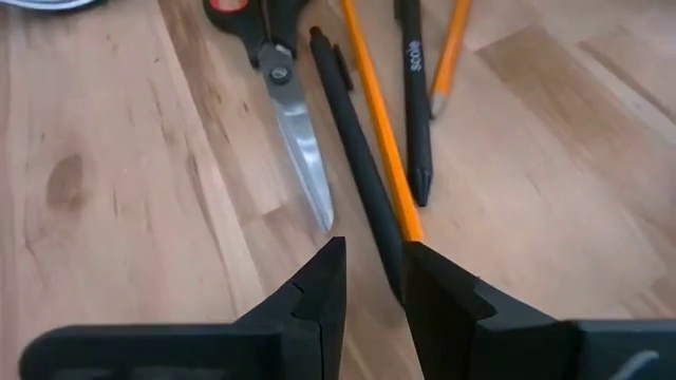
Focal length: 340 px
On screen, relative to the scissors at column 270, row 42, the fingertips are lower.
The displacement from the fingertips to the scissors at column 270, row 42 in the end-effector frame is 1.9in left, 2.6in up and 3.5in forward.
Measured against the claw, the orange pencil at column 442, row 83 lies right.
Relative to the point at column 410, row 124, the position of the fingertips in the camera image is lower.
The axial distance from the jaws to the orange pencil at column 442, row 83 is 2.6in.
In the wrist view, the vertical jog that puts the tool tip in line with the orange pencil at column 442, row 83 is 1.8in up.
